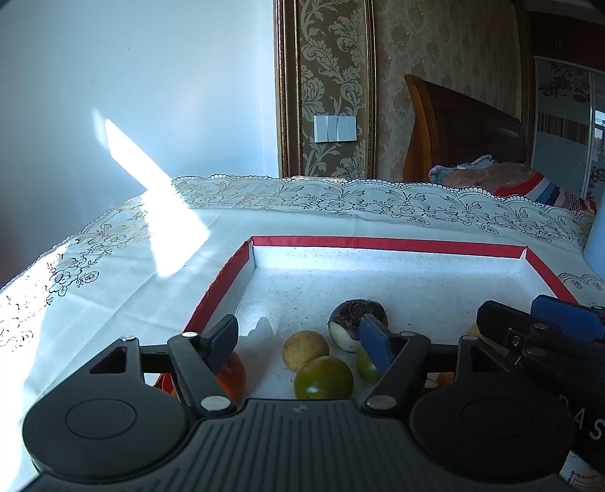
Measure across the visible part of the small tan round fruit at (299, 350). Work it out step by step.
Actual span ≈ 2.9 cm
Opposite edges: (283, 359), (323, 337)
Span in the image = √((323 - 283)² + (359 - 337)²) = 46 px
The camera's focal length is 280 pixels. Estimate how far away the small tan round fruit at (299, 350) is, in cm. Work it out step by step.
Distance from the camera = focal length · actual span / span in the image = 280 · 2.9 / 46 = 17.7 cm
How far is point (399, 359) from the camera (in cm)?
8.1
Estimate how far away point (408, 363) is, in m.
0.078
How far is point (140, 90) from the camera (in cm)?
59.6
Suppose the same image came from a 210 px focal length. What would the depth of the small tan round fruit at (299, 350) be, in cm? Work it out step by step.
Distance from the camera = focal length · actual span / span in the image = 210 · 2.9 / 46 = 13.2 cm
